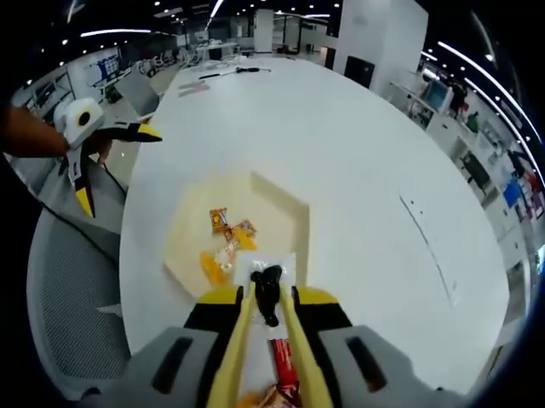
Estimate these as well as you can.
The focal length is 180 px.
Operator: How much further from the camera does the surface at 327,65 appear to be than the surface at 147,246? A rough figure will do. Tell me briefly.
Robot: Roughly 87 inches.
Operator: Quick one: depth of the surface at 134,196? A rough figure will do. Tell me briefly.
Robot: About 12 inches.
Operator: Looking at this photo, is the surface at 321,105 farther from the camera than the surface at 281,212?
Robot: Yes.
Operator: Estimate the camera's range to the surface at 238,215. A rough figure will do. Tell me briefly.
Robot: Estimated at 11 inches.
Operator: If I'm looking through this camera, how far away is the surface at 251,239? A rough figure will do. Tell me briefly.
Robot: Roughly 10 inches from the viewpoint.
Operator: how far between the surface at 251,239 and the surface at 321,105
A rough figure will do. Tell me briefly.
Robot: Best guess: 22 inches.
